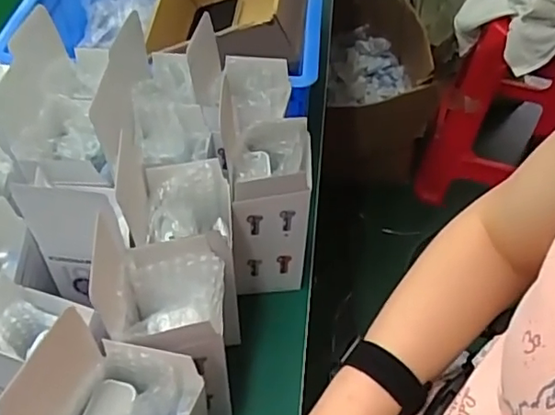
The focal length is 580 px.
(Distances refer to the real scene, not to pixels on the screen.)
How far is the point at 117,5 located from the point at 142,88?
0.357m

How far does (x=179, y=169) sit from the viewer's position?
476 millimetres

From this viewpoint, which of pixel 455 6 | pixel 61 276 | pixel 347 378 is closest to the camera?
pixel 347 378

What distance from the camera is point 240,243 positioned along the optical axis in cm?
54.3

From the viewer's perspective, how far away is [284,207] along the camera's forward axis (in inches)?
20.16

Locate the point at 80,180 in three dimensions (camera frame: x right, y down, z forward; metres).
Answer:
(-0.167, -0.023, 0.494)

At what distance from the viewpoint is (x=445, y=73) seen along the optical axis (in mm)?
1367

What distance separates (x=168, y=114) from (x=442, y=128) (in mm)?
1121

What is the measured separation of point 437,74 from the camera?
1362 millimetres

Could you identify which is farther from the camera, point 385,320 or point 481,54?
point 481,54

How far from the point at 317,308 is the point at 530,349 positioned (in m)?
1.224

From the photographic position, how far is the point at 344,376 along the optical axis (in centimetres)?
38.6

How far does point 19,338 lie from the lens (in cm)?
42.3

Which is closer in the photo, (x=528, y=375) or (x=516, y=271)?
(x=528, y=375)

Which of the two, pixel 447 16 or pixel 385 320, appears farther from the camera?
pixel 447 16

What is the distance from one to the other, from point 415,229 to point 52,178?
1.218 metres

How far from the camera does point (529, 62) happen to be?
49.73 inches

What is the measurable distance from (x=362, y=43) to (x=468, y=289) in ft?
4.674

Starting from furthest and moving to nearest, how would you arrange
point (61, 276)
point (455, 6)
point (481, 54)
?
1. point (455, 6)
2. point (481, 54)
3. point (61, 276)

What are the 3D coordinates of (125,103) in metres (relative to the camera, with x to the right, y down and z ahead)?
(-0.134, -0.092, 0.513)

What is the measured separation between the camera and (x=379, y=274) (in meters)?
1.465

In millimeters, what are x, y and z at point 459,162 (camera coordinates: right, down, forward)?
(508, -124, 1621)

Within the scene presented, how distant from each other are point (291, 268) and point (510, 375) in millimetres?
358
